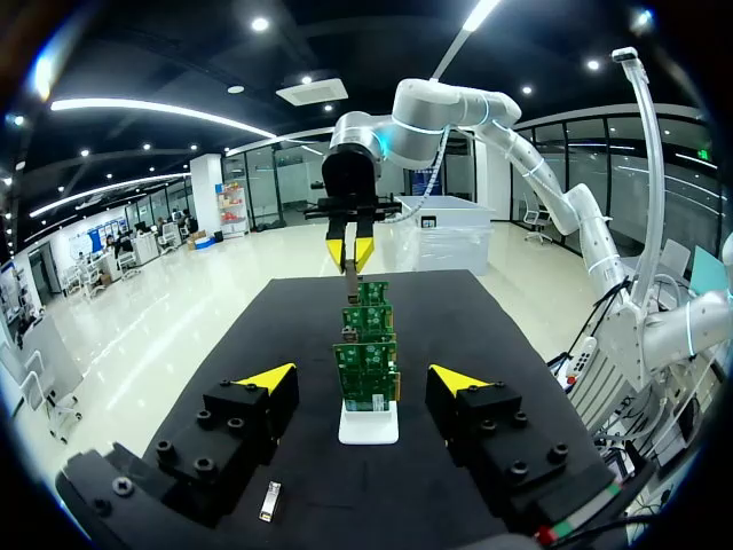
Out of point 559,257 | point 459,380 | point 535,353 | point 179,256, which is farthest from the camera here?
point 179,256

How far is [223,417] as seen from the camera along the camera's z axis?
0.064m

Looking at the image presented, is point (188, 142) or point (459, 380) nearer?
point (459, 380)

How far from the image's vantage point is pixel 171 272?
3.436 metres

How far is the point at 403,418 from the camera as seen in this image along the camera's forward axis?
0.301 m

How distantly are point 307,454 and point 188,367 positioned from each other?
1.813 m

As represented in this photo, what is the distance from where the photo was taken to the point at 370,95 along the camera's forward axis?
339.9 cm

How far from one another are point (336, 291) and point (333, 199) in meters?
0.384

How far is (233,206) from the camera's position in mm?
5121

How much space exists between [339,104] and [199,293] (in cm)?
407.3

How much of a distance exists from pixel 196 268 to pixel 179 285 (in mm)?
746

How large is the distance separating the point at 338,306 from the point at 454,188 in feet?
17.041

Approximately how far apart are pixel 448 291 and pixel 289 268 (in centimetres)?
280.6

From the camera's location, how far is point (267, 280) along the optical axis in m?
2.832

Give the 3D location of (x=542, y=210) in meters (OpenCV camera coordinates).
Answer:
(3.377, -1.339, 3.675)

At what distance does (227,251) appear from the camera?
14.210 ft

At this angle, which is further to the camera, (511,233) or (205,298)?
(511,233)

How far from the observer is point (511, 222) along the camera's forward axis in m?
5.106

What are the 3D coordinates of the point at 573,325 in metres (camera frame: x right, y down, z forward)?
(1.803, 0.415, 1.530)

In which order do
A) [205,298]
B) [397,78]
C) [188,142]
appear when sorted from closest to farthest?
[205,298] < [397,78] < [188,142]

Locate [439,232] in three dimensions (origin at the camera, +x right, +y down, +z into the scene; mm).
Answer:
(720, -482, 2375)

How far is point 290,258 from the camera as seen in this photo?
352.9 cm

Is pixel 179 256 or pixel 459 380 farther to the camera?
pixel 179 256
